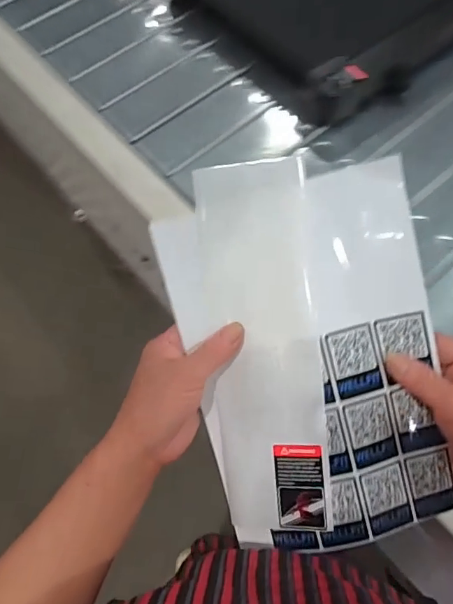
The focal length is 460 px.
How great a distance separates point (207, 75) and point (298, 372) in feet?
2.483

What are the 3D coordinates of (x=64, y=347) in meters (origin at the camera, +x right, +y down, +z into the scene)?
(-0.689, 0.192, 1.957)

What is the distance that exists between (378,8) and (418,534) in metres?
1.057

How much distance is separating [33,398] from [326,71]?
5.598ft

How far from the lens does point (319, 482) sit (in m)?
0.331

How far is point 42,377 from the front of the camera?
1.964 meters

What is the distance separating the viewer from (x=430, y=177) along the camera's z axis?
717 mm

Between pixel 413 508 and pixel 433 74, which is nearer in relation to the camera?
pixel 413 508

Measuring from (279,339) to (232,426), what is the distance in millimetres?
75

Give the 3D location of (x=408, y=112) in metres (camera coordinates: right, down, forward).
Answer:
(0.306, -0.319, 0.772)

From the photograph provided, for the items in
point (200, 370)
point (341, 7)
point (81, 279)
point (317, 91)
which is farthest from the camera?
point (81, 279)

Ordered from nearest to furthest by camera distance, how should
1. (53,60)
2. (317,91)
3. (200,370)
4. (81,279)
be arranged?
1. (200,370)
2. (317,91)
3. (53,60)
4. (81,279)

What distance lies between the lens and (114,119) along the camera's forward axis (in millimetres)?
841

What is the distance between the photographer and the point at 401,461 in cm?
33.7

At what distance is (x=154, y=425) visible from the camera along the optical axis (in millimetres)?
291

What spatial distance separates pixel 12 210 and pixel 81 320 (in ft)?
1.802

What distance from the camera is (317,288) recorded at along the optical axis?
1.069 ft

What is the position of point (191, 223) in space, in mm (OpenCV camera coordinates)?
(-25, -56, 329)

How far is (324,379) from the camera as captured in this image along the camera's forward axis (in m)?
0.325

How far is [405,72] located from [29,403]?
5.840 ft

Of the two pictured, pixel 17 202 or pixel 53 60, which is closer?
pixel 53 60

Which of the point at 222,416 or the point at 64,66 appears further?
the point at 64,66

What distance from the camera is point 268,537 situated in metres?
0.352
